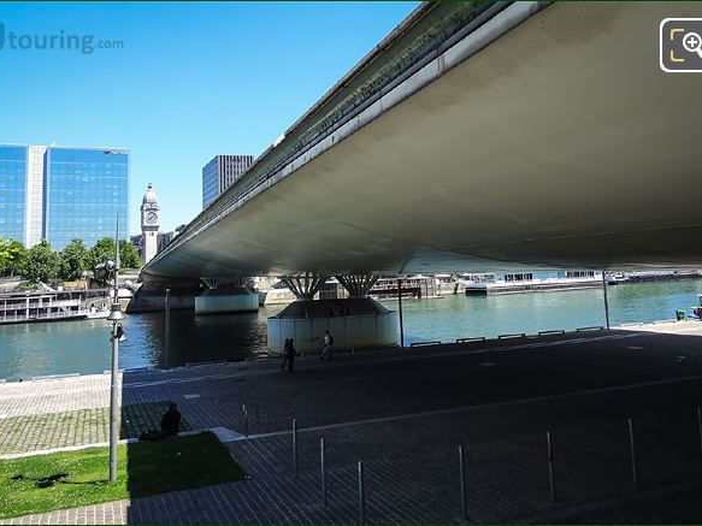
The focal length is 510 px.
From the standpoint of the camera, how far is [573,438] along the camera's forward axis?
12.1 metres

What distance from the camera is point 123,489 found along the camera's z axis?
9424mm

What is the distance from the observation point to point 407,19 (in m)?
6.87

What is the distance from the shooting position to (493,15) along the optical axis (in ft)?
18.0

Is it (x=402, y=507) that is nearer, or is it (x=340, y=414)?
(x=402, y=507)

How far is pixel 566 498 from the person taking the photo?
8.78 m

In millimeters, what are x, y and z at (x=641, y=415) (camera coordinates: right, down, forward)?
(7768, 4101, 13944)

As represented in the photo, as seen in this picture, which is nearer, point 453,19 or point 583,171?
point 453,19

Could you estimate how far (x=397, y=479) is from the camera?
9885 millimetres

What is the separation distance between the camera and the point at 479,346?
1190 inches

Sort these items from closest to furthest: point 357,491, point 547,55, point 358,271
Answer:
point 547,55
point 357,491
point 358,271

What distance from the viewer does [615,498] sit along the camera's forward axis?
8756 millimetres

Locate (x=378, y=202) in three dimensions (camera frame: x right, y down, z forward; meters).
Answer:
(0.66, -1.45, 12.22)

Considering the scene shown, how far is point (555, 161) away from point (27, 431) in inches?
613

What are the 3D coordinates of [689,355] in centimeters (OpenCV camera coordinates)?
(1549, 425, 2394)

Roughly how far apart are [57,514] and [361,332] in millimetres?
28388

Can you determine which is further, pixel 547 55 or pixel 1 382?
pixel 1 382

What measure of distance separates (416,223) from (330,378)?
9724 millimetres

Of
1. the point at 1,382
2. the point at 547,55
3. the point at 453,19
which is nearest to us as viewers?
the point at 547,55

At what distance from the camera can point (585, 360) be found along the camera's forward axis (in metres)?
23.8

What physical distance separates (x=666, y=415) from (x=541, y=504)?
740 centimetres

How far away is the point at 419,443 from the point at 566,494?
12.6 ft

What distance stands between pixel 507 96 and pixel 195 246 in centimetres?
2779
